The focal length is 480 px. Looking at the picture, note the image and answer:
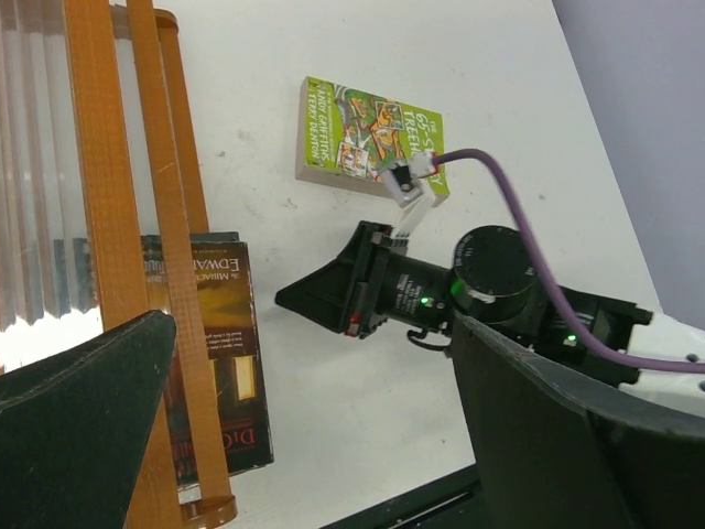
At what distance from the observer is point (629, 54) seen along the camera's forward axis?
823 millimetres

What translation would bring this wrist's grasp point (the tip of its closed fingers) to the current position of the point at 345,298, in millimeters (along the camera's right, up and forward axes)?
(6, -11, 268)

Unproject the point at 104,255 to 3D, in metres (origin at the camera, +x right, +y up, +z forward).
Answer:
(-0.104, 0.004, 0.193)

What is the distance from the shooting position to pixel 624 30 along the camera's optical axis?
824mm

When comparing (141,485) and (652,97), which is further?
(652,97)

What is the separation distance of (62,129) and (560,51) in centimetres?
86.2

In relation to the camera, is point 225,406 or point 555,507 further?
point 225,406

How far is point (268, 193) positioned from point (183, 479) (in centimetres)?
33.3

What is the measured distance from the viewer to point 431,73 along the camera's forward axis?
2.316 feet

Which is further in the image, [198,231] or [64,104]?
[198,231]

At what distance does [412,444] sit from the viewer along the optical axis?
1.811 ft

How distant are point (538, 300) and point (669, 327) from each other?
0.091 meters

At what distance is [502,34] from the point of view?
79.4 centimetres

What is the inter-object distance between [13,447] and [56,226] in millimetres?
154

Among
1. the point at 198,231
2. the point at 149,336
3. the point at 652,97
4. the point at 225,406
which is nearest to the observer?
the point at 149,336

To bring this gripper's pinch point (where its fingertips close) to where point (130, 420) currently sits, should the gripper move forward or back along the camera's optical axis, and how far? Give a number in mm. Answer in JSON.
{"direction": "back", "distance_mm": 33}

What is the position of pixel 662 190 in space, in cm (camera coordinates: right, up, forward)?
(51.1, 12.2, 81.1)

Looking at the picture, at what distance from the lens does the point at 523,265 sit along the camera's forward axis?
32.4cm

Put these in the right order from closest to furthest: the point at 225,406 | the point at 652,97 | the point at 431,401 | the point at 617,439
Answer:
1. the point at 617,439
2. the point at 225,406
3. the point at 431,401
4. the point at 652,97

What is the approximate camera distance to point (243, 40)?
0.588 metres

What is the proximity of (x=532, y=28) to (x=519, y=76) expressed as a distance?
11.6 centimetres

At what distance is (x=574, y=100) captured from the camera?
828 mm

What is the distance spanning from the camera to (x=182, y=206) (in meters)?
0.346

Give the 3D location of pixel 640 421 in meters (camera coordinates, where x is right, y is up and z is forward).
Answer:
(0.041, -0.023, 0.070)

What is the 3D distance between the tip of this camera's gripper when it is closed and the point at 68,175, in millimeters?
141

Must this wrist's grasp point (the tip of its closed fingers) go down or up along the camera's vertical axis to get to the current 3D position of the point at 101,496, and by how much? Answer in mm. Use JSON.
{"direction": "down", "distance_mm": 33}
